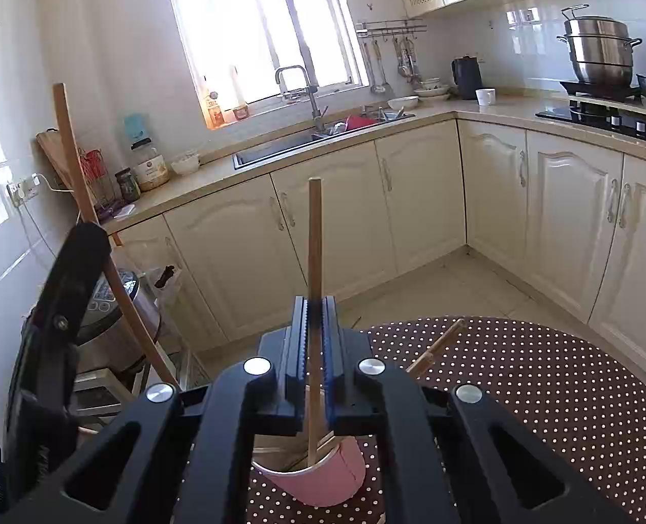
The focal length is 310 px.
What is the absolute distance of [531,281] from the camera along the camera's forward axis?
113.1 centimetres

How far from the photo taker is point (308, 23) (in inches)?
56.03

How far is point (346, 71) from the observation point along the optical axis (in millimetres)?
1612

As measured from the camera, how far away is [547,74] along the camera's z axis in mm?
1047

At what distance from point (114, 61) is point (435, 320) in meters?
1.757

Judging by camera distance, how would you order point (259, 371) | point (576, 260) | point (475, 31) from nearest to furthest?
1. point (259, 371)
2. point (576, 260)
3. point (475, 31)

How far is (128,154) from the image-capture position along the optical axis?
1257 millimetres

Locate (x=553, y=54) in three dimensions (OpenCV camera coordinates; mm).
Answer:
(1154, -965, 942)

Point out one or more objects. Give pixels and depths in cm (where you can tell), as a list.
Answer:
- pink cup [328,478]: 18.8 cm
- sink [312,137]
- round brown polka-dot table [541,402]: 24.8 cm
- rice cooker [119,321]: 52.6 cm

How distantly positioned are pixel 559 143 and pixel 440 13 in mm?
1165

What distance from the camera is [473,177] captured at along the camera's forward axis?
1268mm

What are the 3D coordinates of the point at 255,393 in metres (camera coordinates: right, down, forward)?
(-0.017, 0.035, 0.075)

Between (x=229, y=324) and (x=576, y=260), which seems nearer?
(x=576, y=260)

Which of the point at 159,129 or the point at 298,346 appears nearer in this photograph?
the point at 298,346

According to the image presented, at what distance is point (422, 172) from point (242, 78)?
3.563 feet

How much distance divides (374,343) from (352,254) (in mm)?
947

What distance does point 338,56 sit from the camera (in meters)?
1.562

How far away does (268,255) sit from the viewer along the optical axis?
1215 millimetres
